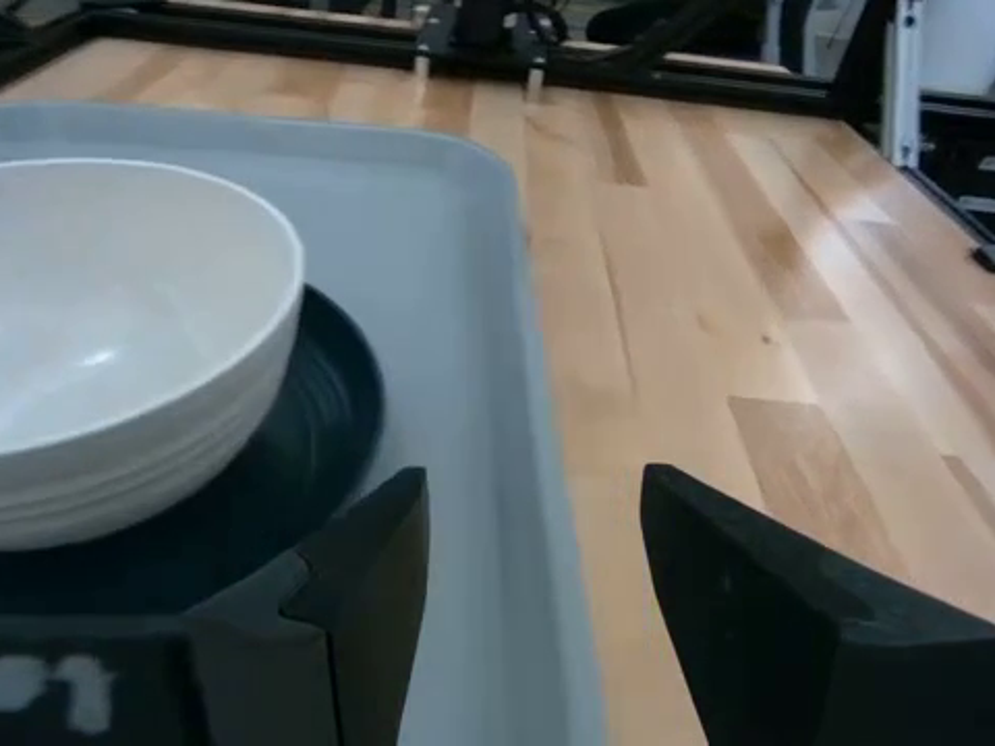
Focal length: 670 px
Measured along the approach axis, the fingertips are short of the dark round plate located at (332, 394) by 14.4 centimeters.
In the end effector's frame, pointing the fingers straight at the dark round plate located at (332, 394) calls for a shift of 6.8 centimeters to the left and 3.8 centimeters down.
